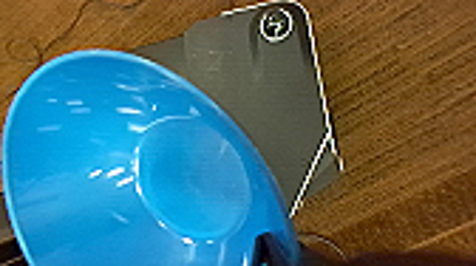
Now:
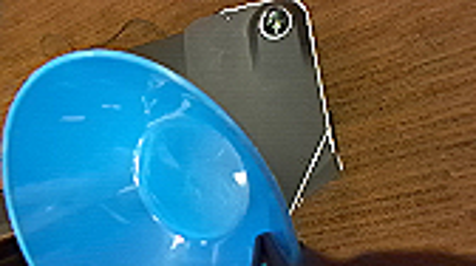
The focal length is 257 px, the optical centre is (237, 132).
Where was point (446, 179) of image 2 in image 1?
[396, 54]
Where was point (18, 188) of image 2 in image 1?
moved
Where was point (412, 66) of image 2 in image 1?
out of view
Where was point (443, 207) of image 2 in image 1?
[401, 80]
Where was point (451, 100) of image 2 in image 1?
out of view
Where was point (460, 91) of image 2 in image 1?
out of view
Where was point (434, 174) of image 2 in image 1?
[384, 52]
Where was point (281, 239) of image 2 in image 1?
on the gripper
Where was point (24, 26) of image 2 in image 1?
out of view
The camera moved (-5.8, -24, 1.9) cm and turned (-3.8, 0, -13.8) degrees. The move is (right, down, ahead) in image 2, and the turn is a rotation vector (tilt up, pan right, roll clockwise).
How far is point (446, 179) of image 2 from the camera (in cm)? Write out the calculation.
Same point in image 1: (396, 54)
Lens distortion: small
With the camera's turn undone = (396, 54) rotated by (3.8, 0, 13.8) degrees = (415, 76)
Shift in y = 76 - 179 = -103 px
Pixels from centre = 76 - 132 = -56 px
Depth = (focal length × move down - pixels from centre × move ahead) / shift = (257 × (-24) - (-56) × 1.9) / (-103) = (-6168 - (-106.4)) / (-103) = -6061.6 / (-103) = 58.9 cm
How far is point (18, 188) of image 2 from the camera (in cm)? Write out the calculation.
Same point in image 1: it moved, so can't triangulate
Depth by eye ≈ 14.6 cm
